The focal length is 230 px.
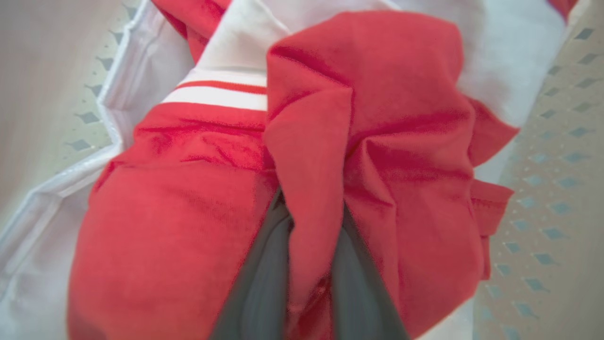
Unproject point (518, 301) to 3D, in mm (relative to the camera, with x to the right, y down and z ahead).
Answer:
(109, 70, 110)

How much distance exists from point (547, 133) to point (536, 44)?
0.052m

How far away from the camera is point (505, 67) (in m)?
0.136

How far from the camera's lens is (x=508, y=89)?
0.137m

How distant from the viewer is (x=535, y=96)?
0.434 feet

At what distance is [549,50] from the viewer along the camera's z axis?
0.124 meters

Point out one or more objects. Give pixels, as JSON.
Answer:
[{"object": "clothing", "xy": [307, 142]}]

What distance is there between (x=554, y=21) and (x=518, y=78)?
1.31 inches

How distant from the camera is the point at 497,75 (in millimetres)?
138

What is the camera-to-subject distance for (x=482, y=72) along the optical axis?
142mm

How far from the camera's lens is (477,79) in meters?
0.143

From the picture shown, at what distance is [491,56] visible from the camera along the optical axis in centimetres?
13.7

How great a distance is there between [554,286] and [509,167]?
7.0 centimetres

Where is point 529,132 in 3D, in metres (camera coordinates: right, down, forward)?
(0.138, -0.018, 0.135)

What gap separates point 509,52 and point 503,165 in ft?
0.227
